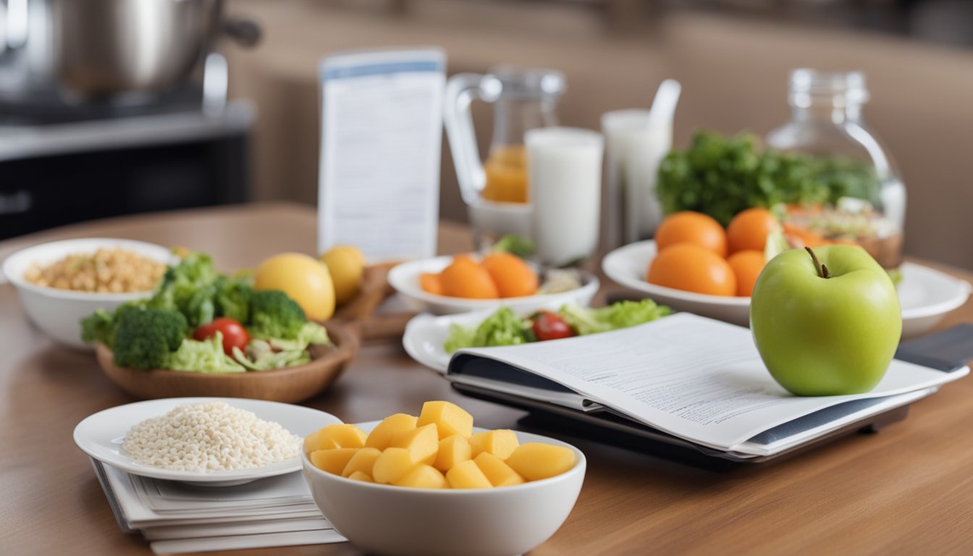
What's the distance between the printed page at (x=689, y=378) and the wooden serving bowl at (x=243, y=381) (centimetres)? Digits only.
28.9
How far back from the lens is the printed page at (x=689, y=378) (centimetres)? Digits only.
110.0
What depth does the camera see the white plate at (x=124, y=417) at (centimetres)? Digits only.
107.6
